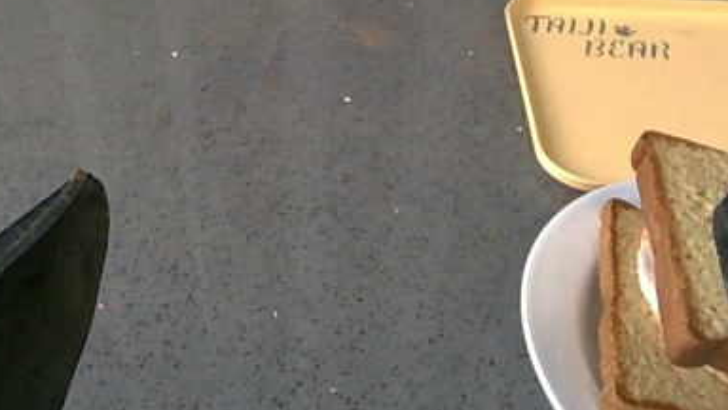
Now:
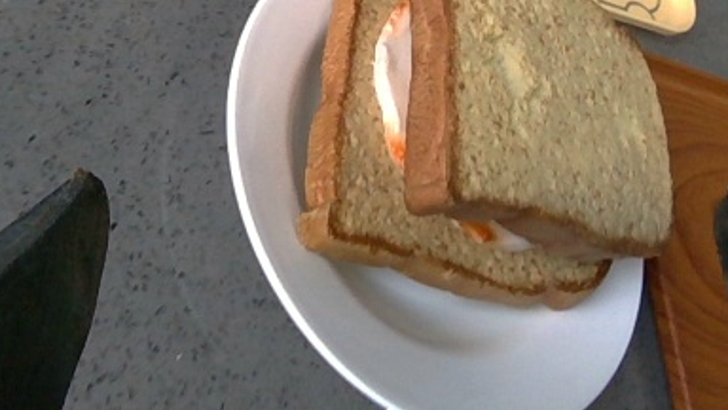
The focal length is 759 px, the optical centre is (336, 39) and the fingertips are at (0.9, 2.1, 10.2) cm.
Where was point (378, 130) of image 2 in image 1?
[652, 321]
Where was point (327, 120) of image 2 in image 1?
[606, 319]
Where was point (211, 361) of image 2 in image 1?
out of view
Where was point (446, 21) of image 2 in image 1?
[664, 213]
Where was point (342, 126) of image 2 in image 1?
[617, 320]
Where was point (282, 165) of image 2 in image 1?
[578, 362]
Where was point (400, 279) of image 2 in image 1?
out of view
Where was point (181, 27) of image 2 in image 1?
[489, 282]
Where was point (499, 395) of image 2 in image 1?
out of view
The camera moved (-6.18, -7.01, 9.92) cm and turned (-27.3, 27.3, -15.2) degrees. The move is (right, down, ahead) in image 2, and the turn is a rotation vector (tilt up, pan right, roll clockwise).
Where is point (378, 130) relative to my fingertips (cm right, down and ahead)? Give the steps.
In image 1: (652, 321)
Lens distortion: small
Corrected for the turn = (652, 321) rotated by (27.3, -27.3, 15.2) degrees = (236, -43)
Parallax in y = -43 - 130 = -173 px
Pixels from centre = -43 - 39 = -82 px
Depth = (focal length * move down - pixels from centre * move ahead) / parallax = (759 * (-7.01) - (-82) * 9.92) / (-173) = (-5320.59 - (-813.44)) / (-173) = -4507.15 / (-173) = 26.1 cm
Right of the camera = (x - centre x) * depth / focal length = (378 - 336) * 26.1 / 759 = 1.4 cm
Down from the camera = (y - centre y) * depth / focal length = (130 - 39) * 26.1 / 759 = 3.1 cm
Offset = (right, down, depth) - fingertips = (1.4, 3.1, 26.1) - (0.9, 2.1, 10.2) = (0.5, 1.0, 15.9) cm
Would the fingertips close on that exact spot? no
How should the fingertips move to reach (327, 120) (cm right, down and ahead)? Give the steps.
In image 1: (606, 319)
Lens distortion: small
Corrected for the turn = (606, 319) rotated by (27.3, -27.3, 15.2) degrees = (198, -52)
Parallax in y = -52 - 120 = -172 px
Pixels from centre = -52 - 39 = -91 px
Depth = (focal length * move down - pixels from centre * move ahead) / parallax = (759 * (-7.01) - (-91) * 9.92) / (-172) = (-5320.59 - (-902.72)) / (-172) = -4417.87 / (-172) = 25.7 cm
Right of the camera = (x - centre x) * depth / focal length = (327 - 336) * 25.7 / 759 = -0.3 cm
Down from the camera = (y - centre y) * depth / focal length = (120 - 39) * 25.7 / 759 = 2.7 cm
Offset = (right, down, depth) - fingertips = (-0.3, 2.7, 25.7) - (0.9, 2.1, 10.2) = (-1.2, 0.6, 15.5) cm
Would the fingertips close on that exact spot? no
